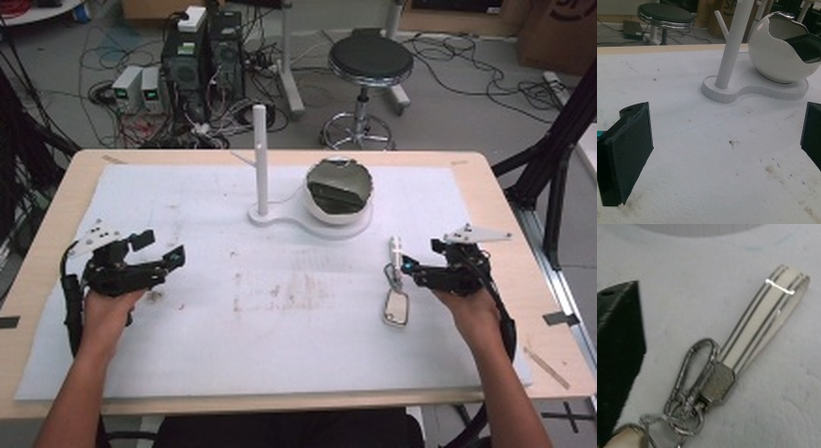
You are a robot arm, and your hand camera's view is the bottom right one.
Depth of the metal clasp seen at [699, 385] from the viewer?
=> 0.157 m.
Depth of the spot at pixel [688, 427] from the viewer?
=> 0.153 m.
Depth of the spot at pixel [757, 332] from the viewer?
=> 0.167 m.
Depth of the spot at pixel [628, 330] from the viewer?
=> 0.100 m.
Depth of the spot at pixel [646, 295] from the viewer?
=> 0.203 m.
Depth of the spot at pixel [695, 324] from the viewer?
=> 0.189 m.
